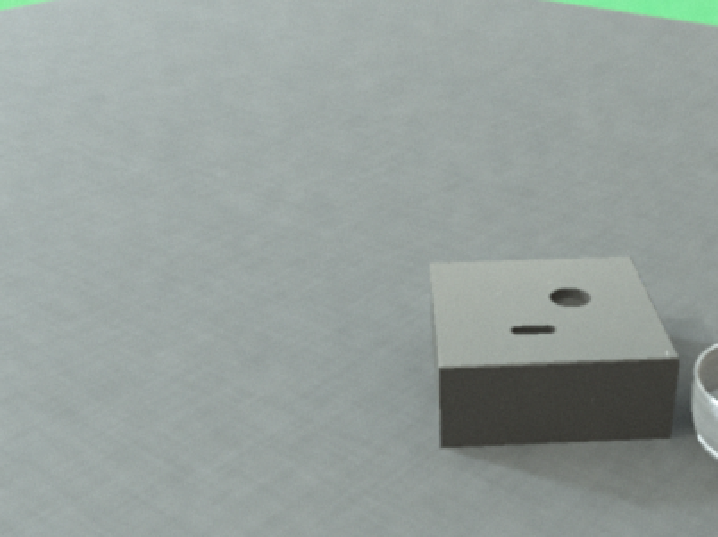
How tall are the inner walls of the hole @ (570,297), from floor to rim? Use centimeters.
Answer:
0.4
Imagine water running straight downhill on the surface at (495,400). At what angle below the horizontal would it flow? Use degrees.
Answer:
90
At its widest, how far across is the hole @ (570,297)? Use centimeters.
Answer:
1.3
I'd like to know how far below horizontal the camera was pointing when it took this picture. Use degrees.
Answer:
26
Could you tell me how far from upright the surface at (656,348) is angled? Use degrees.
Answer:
89
